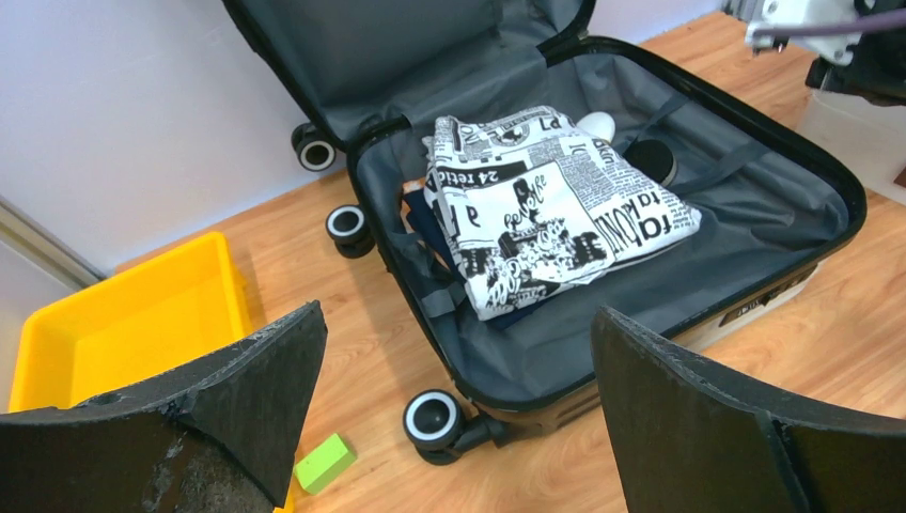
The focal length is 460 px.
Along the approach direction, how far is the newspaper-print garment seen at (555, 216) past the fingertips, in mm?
That'd be 248 millimetres.
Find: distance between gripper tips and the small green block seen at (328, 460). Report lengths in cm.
Roughly 34.5 centimetres.
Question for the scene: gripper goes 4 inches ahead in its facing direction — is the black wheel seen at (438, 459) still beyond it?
no
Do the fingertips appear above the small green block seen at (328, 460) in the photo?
Yes.
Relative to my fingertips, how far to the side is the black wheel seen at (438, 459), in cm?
I'd say 2.0 centimetres left.
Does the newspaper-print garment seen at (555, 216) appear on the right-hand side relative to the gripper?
yes
